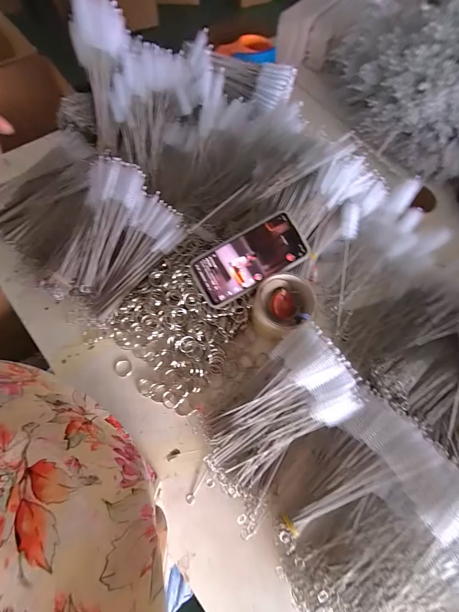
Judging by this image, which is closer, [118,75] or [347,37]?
[118,75]

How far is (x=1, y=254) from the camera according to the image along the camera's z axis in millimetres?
453

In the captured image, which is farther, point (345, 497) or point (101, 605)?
point (345, 497)

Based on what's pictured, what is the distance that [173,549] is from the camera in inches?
12.29

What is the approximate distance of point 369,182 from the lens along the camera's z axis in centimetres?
37.7

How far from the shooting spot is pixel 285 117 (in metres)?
0.405

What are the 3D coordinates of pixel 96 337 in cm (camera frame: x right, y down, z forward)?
(-20.5, 4.8, 39.0)

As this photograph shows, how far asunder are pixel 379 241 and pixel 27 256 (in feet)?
1.878

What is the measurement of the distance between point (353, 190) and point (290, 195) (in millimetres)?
95

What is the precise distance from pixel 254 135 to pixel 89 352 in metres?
0.445

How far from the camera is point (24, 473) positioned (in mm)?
168

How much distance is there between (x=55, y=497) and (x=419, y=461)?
1.119 ft

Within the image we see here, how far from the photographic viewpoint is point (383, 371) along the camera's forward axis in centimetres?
36.5

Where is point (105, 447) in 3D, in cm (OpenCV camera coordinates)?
(-11.2, 12.8, 23.0)

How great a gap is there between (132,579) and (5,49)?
1334mm

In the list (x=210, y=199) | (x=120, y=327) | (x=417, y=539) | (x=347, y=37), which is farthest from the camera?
(x=347, y=37)

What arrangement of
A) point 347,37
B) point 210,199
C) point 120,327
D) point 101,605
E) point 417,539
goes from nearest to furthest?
point 101,605, point 417,539, point 120,327, point 210,199, point 347,37

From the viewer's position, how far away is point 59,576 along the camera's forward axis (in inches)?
5.51

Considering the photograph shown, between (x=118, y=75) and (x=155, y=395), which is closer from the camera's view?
(x=155, y=395)

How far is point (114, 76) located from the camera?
0.424 metres

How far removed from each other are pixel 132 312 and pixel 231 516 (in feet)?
1.009

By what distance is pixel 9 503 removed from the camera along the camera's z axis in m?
0.152

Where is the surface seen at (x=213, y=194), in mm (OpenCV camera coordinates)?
(-28, -191, 437)
